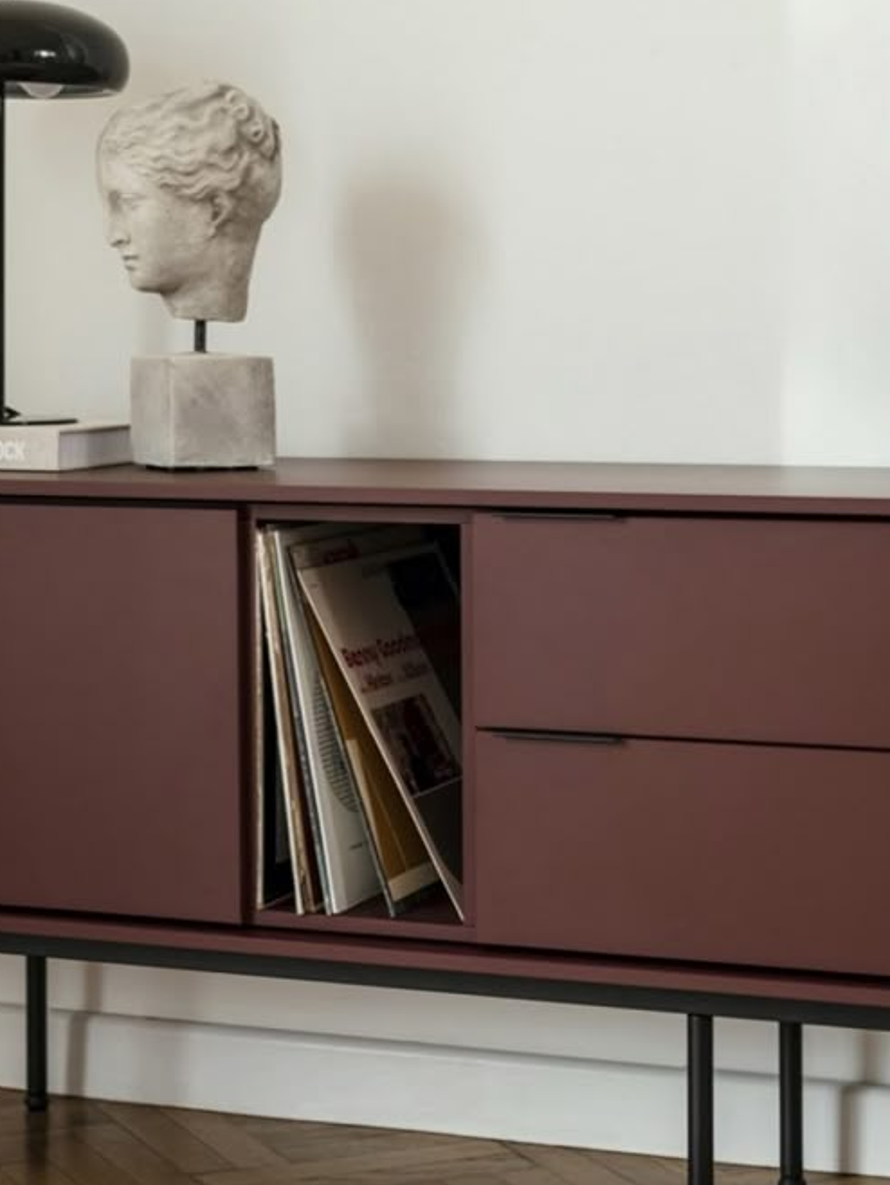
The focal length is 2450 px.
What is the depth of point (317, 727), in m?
2.424
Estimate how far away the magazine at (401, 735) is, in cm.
252.9
